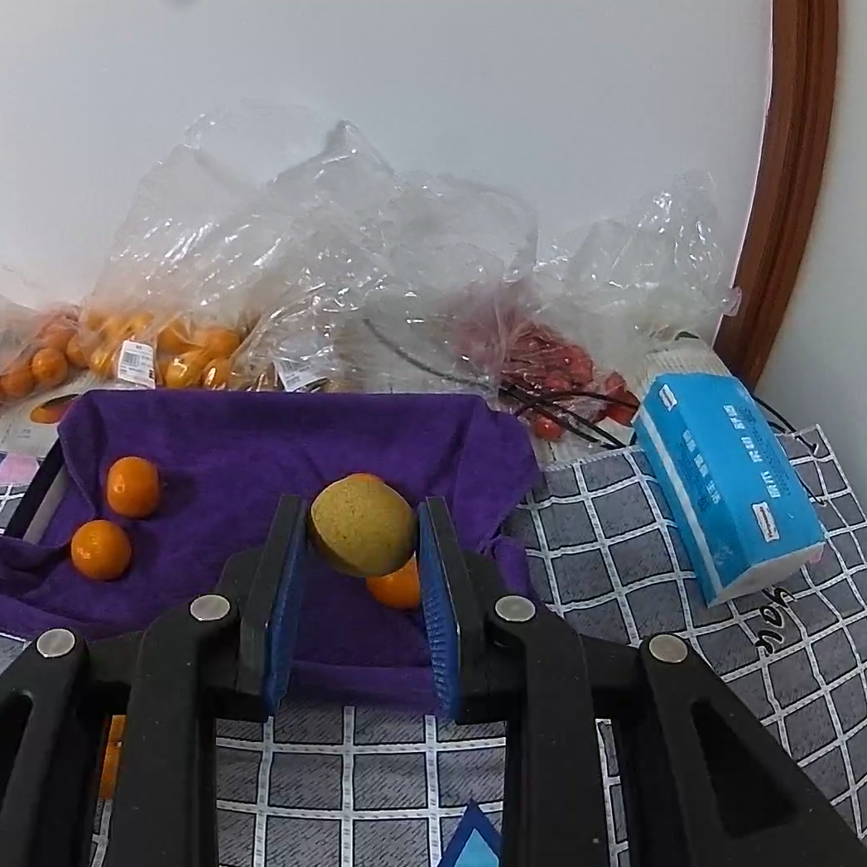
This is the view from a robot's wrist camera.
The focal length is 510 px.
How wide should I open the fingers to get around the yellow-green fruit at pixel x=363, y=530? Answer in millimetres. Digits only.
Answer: 25
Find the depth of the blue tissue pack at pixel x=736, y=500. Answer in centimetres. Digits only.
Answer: 23.6
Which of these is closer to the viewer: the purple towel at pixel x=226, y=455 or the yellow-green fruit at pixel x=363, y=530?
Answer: yellow-green fruit
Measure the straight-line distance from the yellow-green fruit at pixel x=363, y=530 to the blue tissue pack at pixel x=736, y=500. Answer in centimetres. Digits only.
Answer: 25.5
